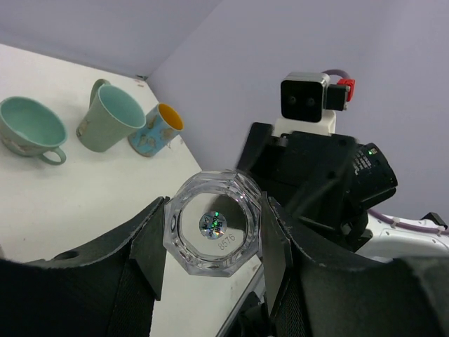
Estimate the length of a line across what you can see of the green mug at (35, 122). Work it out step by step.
Real size ≈ 9.0 cm
Endpoints: (25, 156), (41, 104)
Apparent size = √((41 − 25)² + (156 − 104)²) = 54 px
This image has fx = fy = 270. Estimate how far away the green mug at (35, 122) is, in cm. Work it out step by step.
Depth = focal length × real size / apparent size = 270 × 9.0 / 54 = 45.0 cm
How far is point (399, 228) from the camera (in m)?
0.41
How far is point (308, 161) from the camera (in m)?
0.24
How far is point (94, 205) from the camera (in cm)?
48.0
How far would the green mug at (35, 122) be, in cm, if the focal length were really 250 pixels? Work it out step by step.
Depth = focal length × real size / apparent size = 250 × 9.0 / 54 = 41.7 cm
